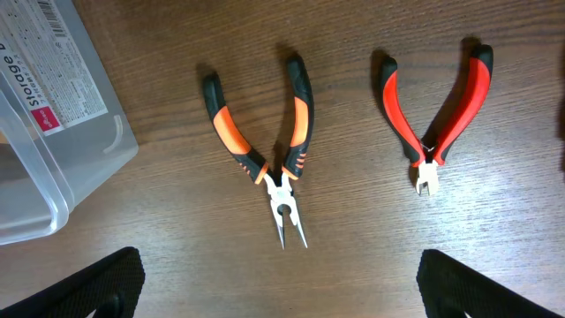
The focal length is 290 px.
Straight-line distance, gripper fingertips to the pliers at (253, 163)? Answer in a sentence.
The pliers at (253, 163) lies roughly 0.134 m from the fingertips.
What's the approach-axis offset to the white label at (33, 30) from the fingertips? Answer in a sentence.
The remaining forward travel before the fingers are even with the white label at (33, 30) is 0.111 m.
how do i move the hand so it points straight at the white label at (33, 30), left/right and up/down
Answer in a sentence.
You point straight at the white label at (33, 30) after moving 0.146 m left and 0.070 m up.
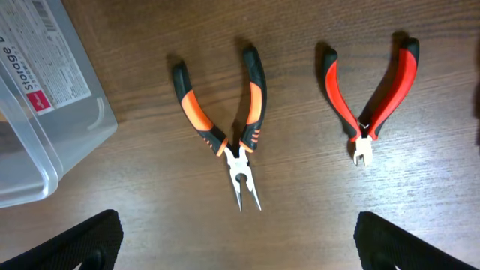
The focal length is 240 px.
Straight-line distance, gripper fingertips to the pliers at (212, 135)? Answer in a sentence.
The pliers at (212, 135) lies roughly 0.135 m from the fingertips.
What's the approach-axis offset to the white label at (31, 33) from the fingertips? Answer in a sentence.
The remaining forward travel before the fingers are even with the white label at (31, 33) is 0.109 m.
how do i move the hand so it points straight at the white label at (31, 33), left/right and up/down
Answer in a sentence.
You point straight at the white label at (31, 33) after moving 0.144 m left and 0.065 m up.
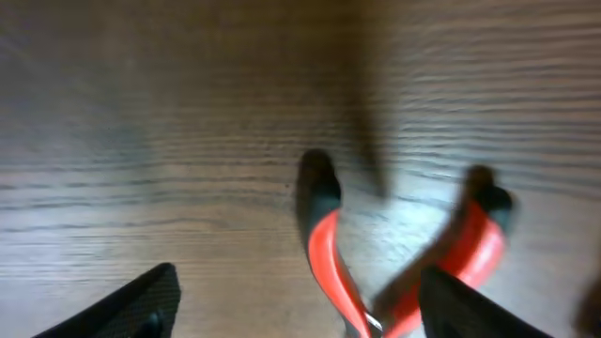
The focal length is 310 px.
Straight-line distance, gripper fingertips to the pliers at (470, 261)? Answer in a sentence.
The pliers at (470, 261) lies roughly 0.063 m from the fingertips.
